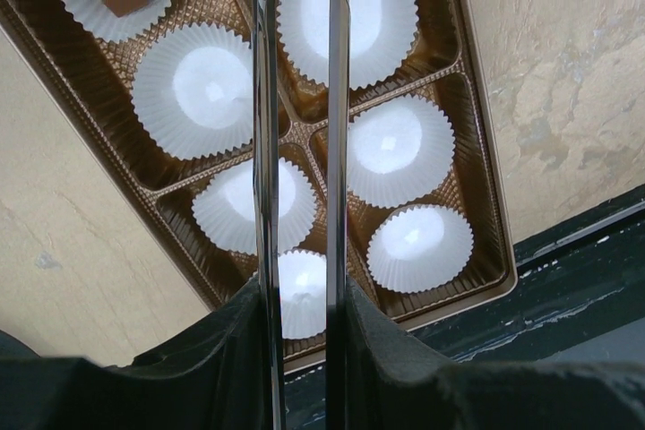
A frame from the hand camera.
If the gripper's fingertips are the origin and the axes are the camera's (x right, y down, z forward), what are the white paper cup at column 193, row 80's coordinates in cm? Answer: -7.0, -10.4, 7.5
